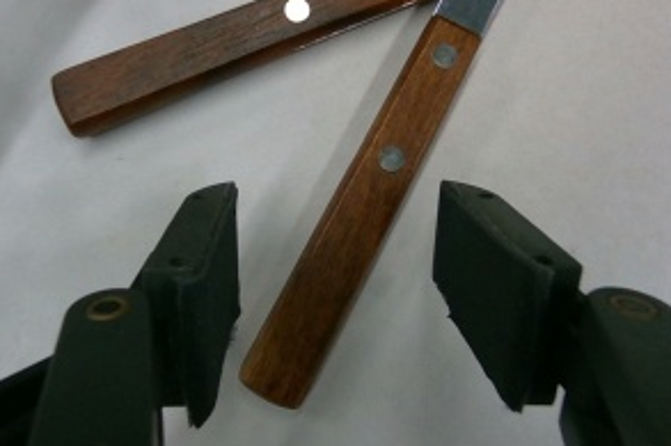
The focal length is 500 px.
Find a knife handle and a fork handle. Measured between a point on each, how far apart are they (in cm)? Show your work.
Knife handle: pixel (351, 220), depth ~ 11.5 cm
Fork handle: pixel (237, 37), depth ~ 11.8 cm
Offset in the image plane ~ 5.1 cm
Depth offset = 11.8 - 11.5 = 0.3 cm
Distance = sqrt(offset in the image plane**2 + depth offset**2) = sqrt(5.1**2 + 0.3**2) = 5.1 cm
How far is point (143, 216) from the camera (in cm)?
12.4
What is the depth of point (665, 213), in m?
0.125
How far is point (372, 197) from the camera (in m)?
0.116
